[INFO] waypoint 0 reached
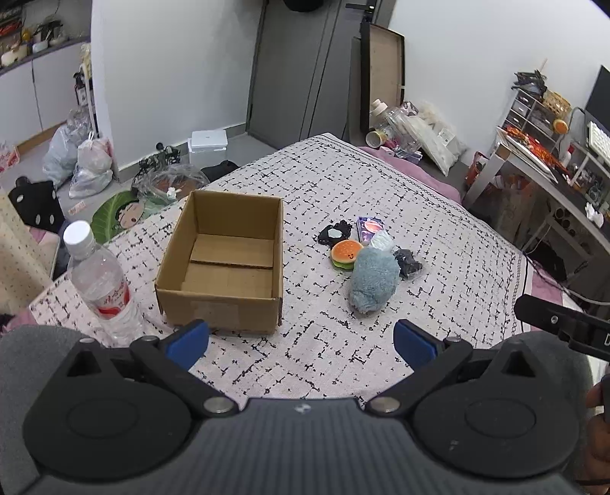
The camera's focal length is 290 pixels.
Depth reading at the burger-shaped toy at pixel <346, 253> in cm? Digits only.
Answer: 48.3
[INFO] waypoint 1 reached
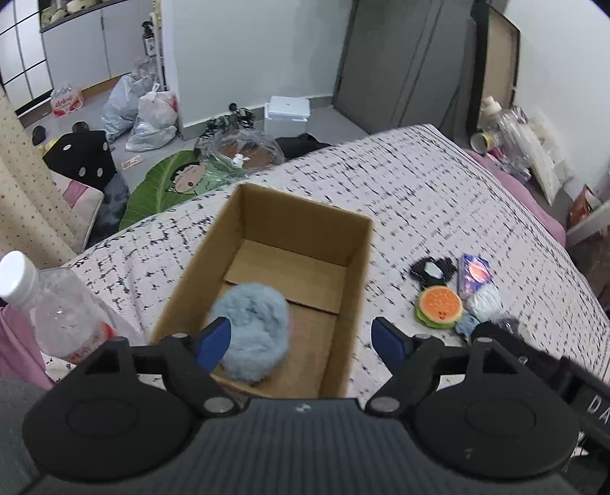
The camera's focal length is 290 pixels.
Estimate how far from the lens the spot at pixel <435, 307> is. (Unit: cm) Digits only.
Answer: 31.0
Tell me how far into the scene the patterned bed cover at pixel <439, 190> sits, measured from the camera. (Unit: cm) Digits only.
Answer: 47.3
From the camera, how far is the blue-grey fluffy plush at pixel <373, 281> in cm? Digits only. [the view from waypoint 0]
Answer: 39.2
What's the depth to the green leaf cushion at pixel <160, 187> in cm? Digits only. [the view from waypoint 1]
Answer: 101.5
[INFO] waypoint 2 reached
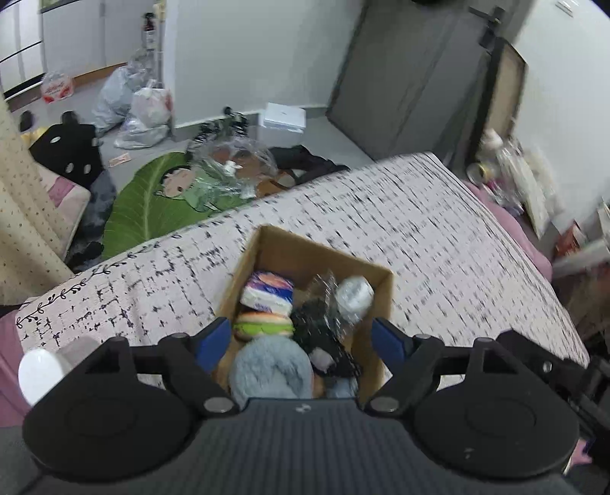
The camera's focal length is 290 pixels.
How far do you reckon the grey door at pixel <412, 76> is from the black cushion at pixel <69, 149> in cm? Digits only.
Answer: 144.6
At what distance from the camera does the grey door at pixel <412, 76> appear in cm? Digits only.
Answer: 104.6
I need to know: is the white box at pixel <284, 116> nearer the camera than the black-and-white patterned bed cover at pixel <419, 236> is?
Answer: no
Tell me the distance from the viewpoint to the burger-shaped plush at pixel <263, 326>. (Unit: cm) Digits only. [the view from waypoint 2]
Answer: 27.2
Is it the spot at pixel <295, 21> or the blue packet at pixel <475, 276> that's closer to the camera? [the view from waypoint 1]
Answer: blue packet at pixel <475, 276>
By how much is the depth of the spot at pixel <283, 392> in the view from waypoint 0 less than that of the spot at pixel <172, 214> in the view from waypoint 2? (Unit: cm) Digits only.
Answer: 59.4
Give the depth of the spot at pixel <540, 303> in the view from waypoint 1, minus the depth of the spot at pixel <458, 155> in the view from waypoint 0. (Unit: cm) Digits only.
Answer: -67.5
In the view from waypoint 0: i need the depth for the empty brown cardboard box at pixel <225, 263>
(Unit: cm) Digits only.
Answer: 45.4
